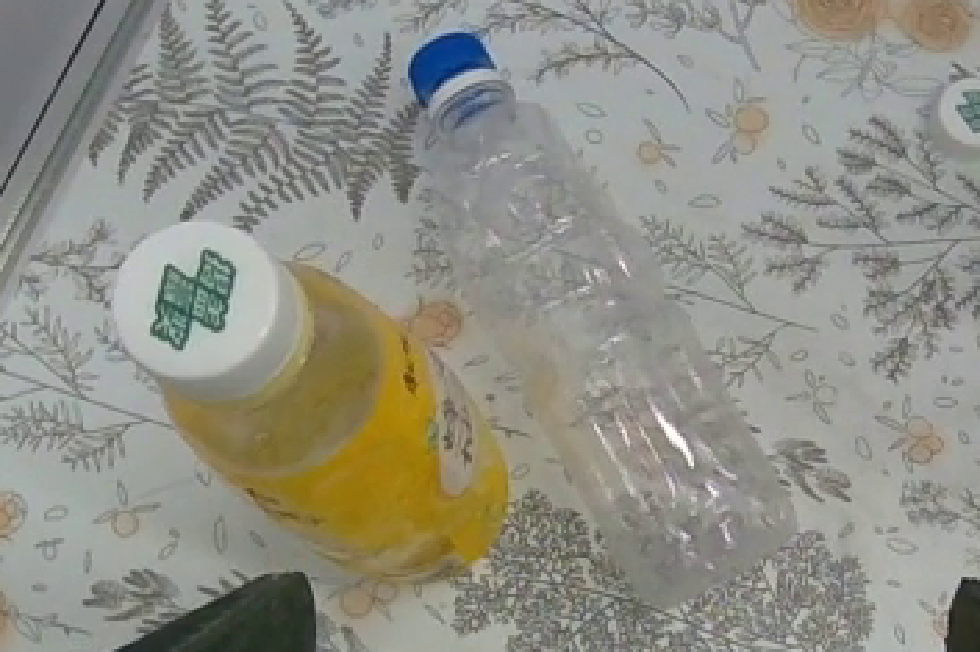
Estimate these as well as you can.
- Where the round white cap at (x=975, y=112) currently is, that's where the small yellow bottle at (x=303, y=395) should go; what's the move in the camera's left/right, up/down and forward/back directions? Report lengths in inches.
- Right by 7.6 in, then up by 5.0 in, then forward by 8.5 in.
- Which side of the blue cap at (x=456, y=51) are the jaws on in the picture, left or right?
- Right.
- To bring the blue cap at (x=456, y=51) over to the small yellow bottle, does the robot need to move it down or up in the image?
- Down.
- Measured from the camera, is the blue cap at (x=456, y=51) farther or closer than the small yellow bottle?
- Farther.
